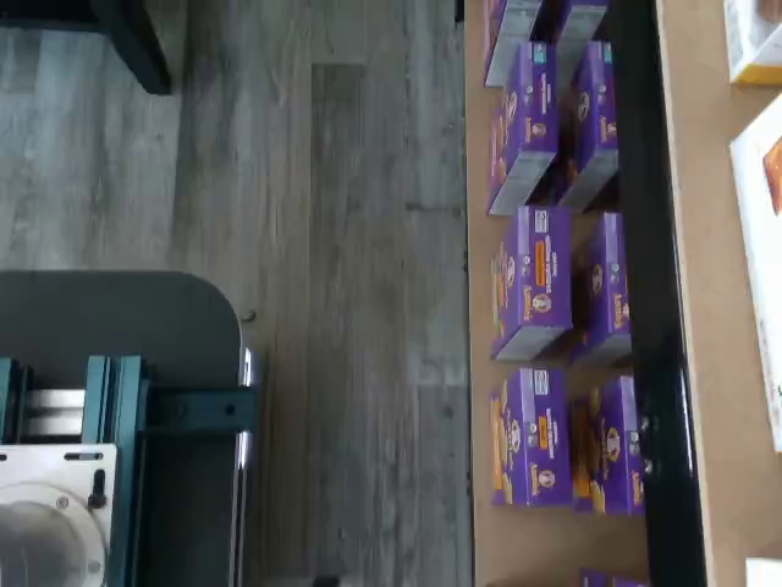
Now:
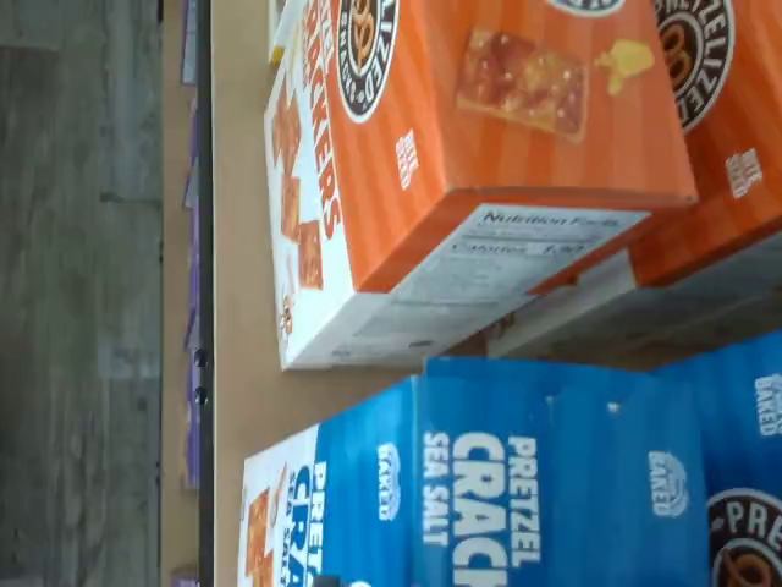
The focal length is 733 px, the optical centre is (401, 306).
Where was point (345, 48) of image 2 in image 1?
out of view
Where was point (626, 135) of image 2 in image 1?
out of view
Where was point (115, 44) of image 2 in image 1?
[416, 53]
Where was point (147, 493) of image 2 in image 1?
[455, 501]
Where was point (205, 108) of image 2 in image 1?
[644, 137]
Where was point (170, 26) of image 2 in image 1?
[470, 27]
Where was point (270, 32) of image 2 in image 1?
[734, 44]
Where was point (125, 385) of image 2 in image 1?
[432, 392]
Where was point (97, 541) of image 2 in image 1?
[411, 545]
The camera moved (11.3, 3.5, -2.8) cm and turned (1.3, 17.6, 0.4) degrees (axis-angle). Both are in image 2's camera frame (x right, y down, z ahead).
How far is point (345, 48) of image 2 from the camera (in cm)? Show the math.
In image 1: out of view, so can't triangulate
Estimated depth ≈ 23.6 cm
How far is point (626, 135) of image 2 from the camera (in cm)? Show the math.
In image 1: out of view, so can't triangulate
Estimated depth ≈ 18.5 cm
